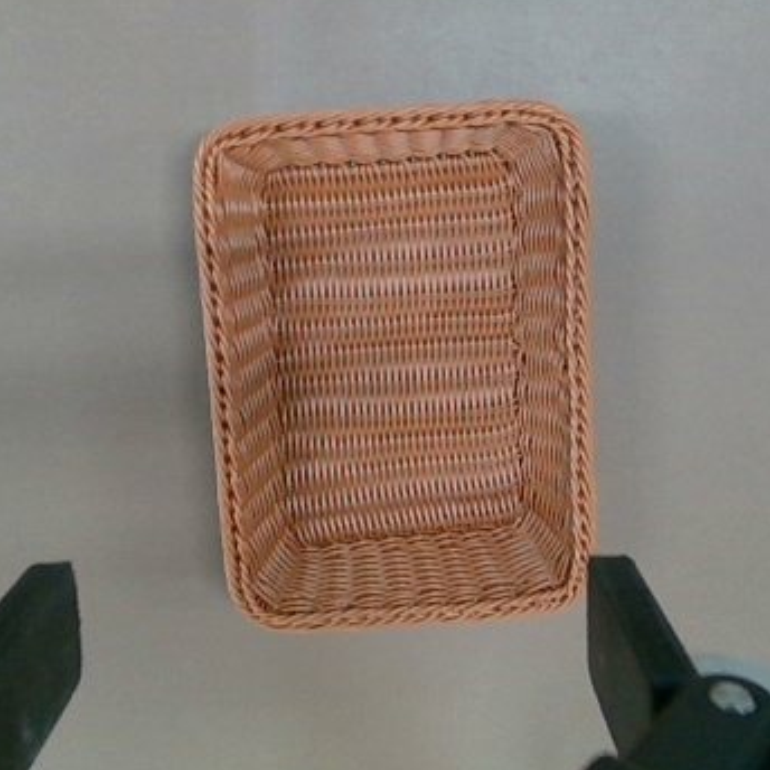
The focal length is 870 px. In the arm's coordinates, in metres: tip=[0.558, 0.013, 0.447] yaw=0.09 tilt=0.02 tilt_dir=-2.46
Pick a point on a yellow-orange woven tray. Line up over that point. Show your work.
Yellow-orange woven tray: at (392, 254)
Going straight down, the gripper lands at: (378, 265)
Gap right in the image: about 0.011 m
Gap up in the image: about 0.008 m
Image right, in the arm's axes = (cos(yaw), sin(yaw)) = (cos(0.09), sin(0.09)) = (0.996, 0.090)
Image up, in the arm's axes = (-sin(yaw), cos(yaw)) = (-0.090, 0.996)
Move = gap right * image right + gap up * image up = 0.011 * (0.996, 0.090) + 0.008 * (-0.090, 0.996) = (0.010, 0.009) m
Target = tip + move = (0.558, 0.013) + (0.010, 0.009) = (0.568, 0.022) m
Distance to move = sqrt(0.010^2 + 0.009^2) = 0.013 m
Lined up before moving (within 0.02 m)? 0.013 < 0.02, so yes
